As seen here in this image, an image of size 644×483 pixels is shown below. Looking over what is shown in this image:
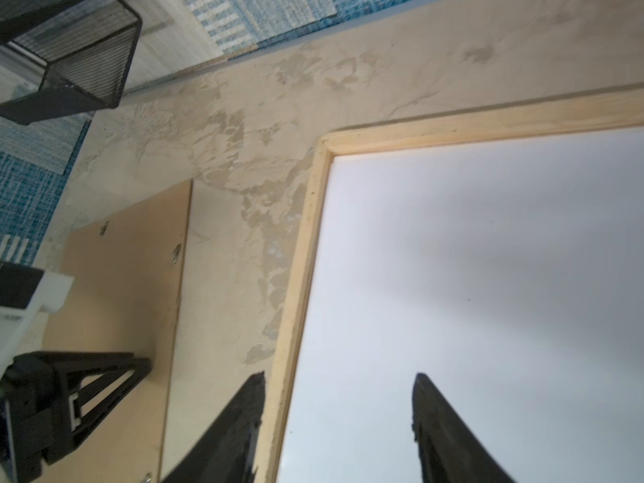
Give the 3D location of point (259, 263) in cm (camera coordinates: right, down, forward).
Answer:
(-6.1, 2.0, 27.4)

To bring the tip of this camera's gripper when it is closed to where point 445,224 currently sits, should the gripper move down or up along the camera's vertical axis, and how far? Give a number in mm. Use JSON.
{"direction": "up", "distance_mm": 61}

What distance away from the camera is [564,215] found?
0.16 metres

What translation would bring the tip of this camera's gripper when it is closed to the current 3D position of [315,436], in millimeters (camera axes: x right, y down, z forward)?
(-9, 87, 110)

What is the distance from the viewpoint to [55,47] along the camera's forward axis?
1.611 ft

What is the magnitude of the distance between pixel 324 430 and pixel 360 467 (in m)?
0.03

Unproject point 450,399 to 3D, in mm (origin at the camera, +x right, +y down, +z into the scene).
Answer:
(82, 94, 168)

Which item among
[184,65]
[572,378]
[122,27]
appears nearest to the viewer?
[572,378]

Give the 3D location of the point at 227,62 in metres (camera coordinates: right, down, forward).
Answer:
(-0.139, -0.250, 0.411)

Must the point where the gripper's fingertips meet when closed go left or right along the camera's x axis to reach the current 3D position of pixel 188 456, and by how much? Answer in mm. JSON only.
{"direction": "left", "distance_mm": 35}

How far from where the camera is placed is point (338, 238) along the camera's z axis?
23.7cm

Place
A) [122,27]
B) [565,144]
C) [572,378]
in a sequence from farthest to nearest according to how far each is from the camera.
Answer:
[122,27] → [565,144] → [572,378]

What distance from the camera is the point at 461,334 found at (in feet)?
0.57

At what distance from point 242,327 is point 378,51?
0.29m

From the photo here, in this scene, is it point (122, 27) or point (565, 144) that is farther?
point (122, 27)

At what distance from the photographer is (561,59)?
0.608 feet

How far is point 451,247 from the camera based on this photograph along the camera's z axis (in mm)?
189

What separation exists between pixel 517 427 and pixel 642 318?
86mm

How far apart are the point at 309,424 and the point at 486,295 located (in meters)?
0.16

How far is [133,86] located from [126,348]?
18.62 inches

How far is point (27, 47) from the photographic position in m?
0.50

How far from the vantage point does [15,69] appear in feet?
1.74

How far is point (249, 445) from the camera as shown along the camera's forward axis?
83 millimetres

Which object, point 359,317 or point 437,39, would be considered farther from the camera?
point 437,39

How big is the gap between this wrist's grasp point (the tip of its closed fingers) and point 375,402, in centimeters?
11.6

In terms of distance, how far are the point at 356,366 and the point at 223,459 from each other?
15.2 centimetres
